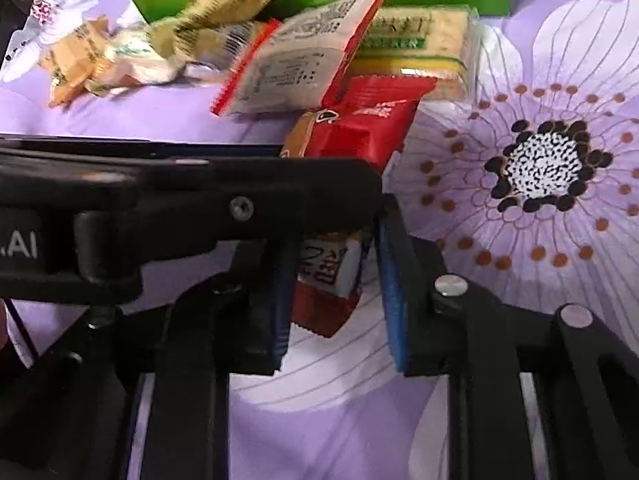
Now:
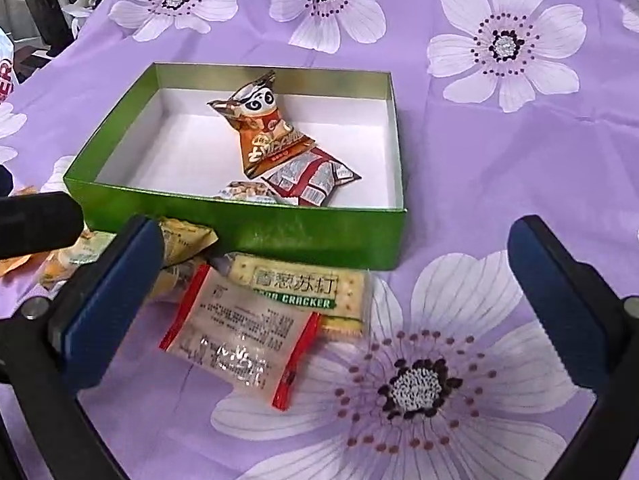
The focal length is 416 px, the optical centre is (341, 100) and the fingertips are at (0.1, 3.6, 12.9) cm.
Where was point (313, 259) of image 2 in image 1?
[400, 0]
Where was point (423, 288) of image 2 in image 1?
[550, 33]
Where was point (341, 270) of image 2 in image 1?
[435, 9]
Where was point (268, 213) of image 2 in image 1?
out of view
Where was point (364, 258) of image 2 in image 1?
out of view
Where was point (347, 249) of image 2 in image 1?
out of view
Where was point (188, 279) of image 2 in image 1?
[242, 41]
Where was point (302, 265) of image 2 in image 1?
[388, 10]
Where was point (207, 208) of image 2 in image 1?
out of view
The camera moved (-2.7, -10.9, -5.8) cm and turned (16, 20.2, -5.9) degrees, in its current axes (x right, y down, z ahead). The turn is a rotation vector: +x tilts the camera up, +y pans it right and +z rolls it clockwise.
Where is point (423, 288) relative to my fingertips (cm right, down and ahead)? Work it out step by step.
Same point in image 1: (550, 33)
Lens distortion: too large to triangulate
Estimated depth ≈ 28.8 cm
Right of the camera ≈ 6.2 cm
Down from the camera ≈ 14.3 cm
Offset = (right, down, depth) − fingertips = (6.2, 14.3, 28.8) − (0.1, 3.6, 12.9) = (6.1, 10.7, 15.9) cm
Between the fingers? no
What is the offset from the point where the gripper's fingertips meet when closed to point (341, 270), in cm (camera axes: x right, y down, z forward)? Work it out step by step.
Same point in image 1: (435, 9)
Lens distortion: too large to triangulate
Estimated depth ≈ 28.8 cm
Right of the camera ≈ 0.0 cm
Down from the camera ≈ 12.5 cm
Offset = (right, down, depth) − fingertips = (0.0, 12.5, 28.8) − (0.1, 3.6, 12.9) = (-0.1, 8.9, 15.9) cm
Between the fingers? no
